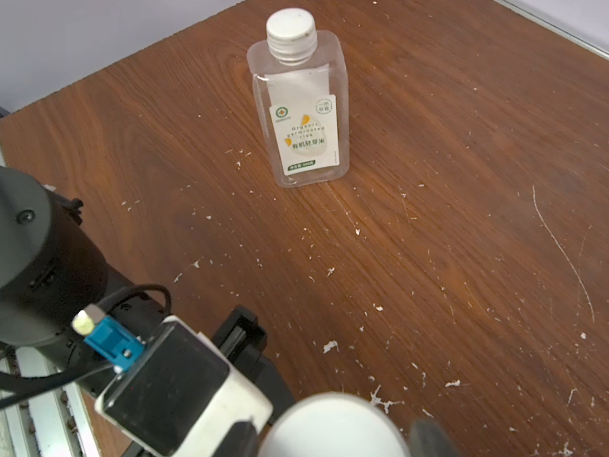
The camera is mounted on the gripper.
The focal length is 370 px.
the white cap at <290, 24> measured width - 3.9 cm
